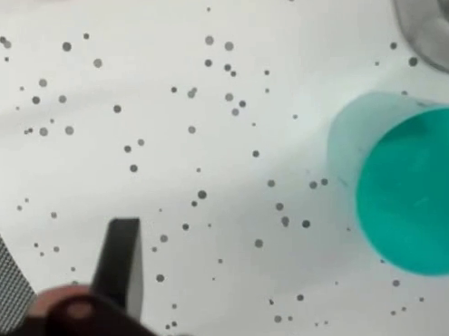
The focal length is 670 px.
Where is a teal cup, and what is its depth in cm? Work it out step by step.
Location: (442, 193)
Endpoints: (409, 270), (442, 104)
Size in pixels = √((442 - 409)² + (270 - 104)²) = 169 px
Real size ≈ 4.7 cm
Depth = focal length × real size / size in pixels = 670 × 4.7 / 169 = 18.6 cm
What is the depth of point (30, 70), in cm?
24.4
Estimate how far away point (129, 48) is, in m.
0.241
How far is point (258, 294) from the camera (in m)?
0.264
